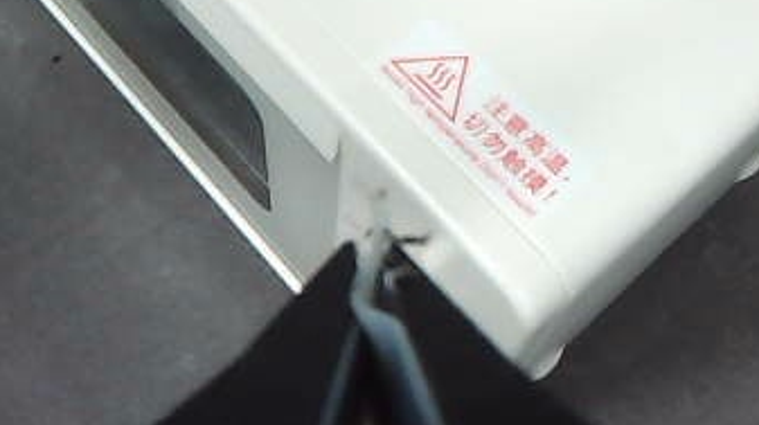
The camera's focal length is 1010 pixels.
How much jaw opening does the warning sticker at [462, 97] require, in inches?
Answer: roughly 0.8 inches
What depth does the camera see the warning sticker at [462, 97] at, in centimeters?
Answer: roughly 23.3 centimeters
